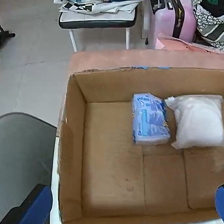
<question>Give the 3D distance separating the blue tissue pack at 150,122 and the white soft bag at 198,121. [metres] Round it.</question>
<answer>about 0.09 metres</answer>
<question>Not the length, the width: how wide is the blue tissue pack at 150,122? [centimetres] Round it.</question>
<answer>about 6 centimetres</answer>
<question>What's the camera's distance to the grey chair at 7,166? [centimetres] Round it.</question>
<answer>about 30 centimetres</answer>
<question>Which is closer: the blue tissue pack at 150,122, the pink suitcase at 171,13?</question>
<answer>the blue tissue pack</answer>
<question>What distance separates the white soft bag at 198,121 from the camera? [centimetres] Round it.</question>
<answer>about 34 centimetres</answer>
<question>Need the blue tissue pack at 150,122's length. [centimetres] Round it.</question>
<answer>about 10 centimetres</answer>
